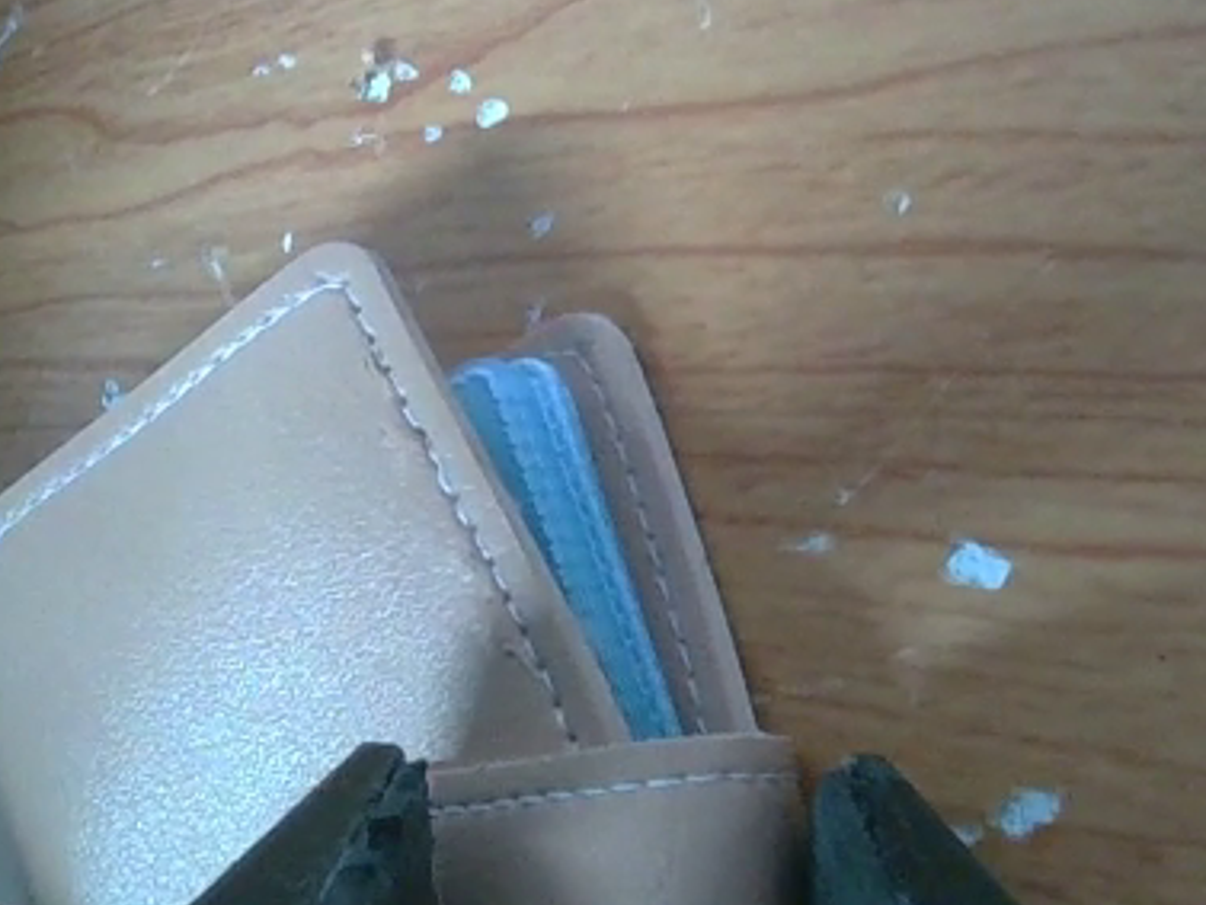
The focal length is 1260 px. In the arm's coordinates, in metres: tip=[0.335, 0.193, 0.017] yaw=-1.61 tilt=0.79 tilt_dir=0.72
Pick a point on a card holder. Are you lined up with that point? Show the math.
Card holder: pixel (273, 567)
Going straight down, the gripper lands at: (635, 804)
Error right in the picture: about -0.031 m
Error up in the picture: about 0.017 m
Picture right, in the arm's axes = (cos(yaw), sin(yaw)) = (cos(-1.61), sin(-1.61)) = (-0.039, -0.999)
Picture up, in the arm's axes = (-sin(yaw), cos(yaw)) = (0.999, -0.039)
Move = error right * picture right + error up * picture up = -0.031 * (-0.039, -0.999) + 0.017 * (0.999, -0.039) = (0.018, 0.030) m
Target = tip + move = (0.335, 0.193) + (0.018, 0.030) = (0.353, 0.223) m
Distance to move = sqrt(0.018^2 + 0.030^2) = 0.035 m
Lined up (within 0.02 m)? 0.035 >= 0.02, so no
